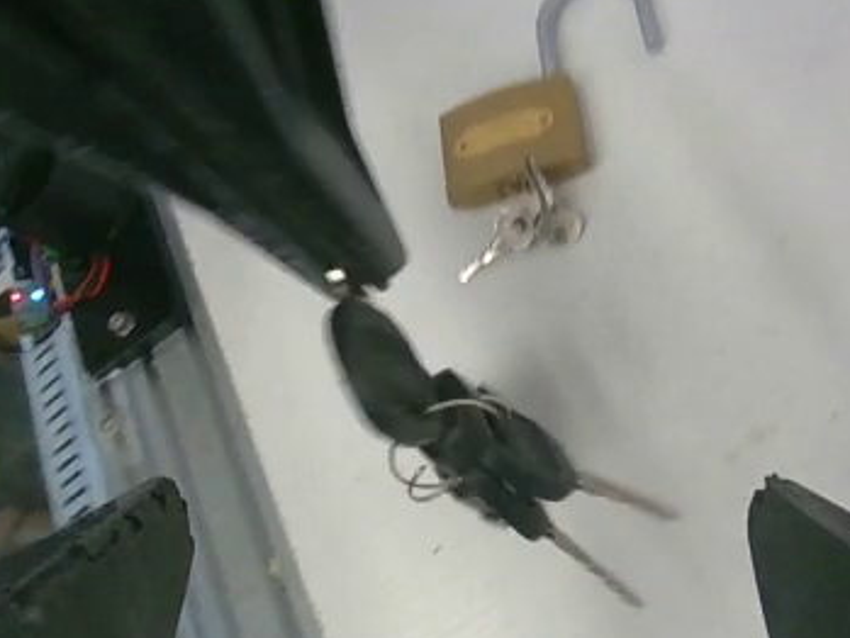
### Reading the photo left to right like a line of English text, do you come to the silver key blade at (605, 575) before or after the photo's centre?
after

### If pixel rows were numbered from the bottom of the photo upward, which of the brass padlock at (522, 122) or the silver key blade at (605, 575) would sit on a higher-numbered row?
the brass padlock

